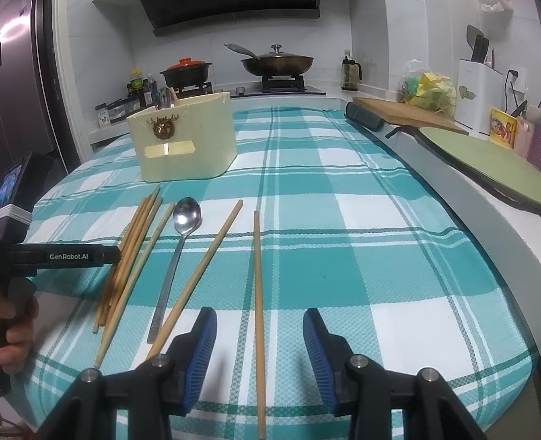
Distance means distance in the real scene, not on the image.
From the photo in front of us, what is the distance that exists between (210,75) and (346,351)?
1.479m

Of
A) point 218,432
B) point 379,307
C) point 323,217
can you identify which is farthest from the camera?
point 323,217

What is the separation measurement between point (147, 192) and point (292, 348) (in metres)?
0.329

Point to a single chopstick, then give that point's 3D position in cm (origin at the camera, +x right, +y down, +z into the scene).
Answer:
[258, 315], at (-0.9, 7.0, 17.3)

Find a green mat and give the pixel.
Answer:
(495, 166)

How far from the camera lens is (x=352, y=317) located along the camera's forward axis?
165 mm

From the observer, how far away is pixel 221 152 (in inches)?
14.90

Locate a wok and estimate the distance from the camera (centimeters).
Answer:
(276, 63), 86.5 centimeters

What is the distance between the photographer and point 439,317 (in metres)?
0.152

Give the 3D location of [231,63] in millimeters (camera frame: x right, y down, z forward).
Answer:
(-205, -886, 1175)

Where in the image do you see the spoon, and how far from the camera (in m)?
[178,246], 0.242 m

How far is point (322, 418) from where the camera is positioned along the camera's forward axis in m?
0.106

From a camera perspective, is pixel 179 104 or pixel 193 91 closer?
pixel 179 104

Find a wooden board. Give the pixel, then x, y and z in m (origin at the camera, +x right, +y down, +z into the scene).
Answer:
(407,117), at (0.278, -0.214, 0.417)

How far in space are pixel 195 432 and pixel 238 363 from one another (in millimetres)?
55

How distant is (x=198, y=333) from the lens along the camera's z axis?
0.091 metres

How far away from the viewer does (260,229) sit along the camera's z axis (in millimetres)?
263

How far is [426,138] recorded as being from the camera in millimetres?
306

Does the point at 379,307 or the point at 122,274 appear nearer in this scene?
the point at 379,307

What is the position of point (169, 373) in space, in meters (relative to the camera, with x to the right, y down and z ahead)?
(-0.033, 0.050, 0.065)

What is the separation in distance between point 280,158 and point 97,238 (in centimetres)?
32.0

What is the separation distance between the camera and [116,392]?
0.055m

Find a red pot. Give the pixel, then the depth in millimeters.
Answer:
(186, 71), 912 millimeters
